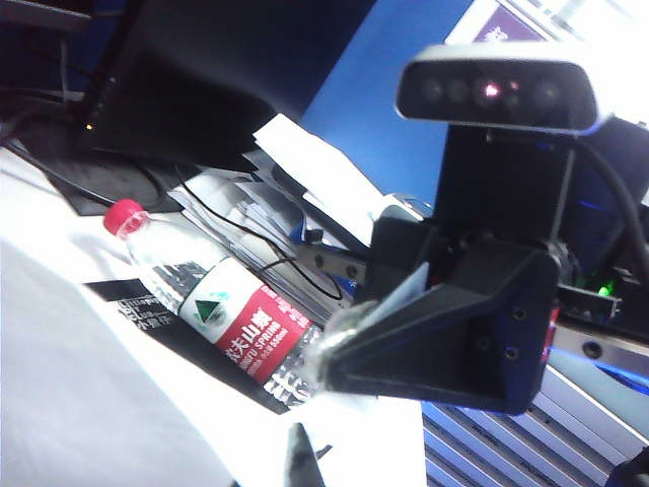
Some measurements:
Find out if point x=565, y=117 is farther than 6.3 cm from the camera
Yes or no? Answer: Yes.
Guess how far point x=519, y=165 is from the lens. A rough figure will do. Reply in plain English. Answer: From the lens, point x=519, y=165 is about 17 cm away.
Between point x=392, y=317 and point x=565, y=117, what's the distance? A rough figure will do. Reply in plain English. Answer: The actual distance between point x=392, y=317 and point x=565, y=117 is close to 9 cm.
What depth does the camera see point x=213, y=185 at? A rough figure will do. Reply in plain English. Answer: Along the camera's viewing axis, point x=213, y=185 is 61 cm out.
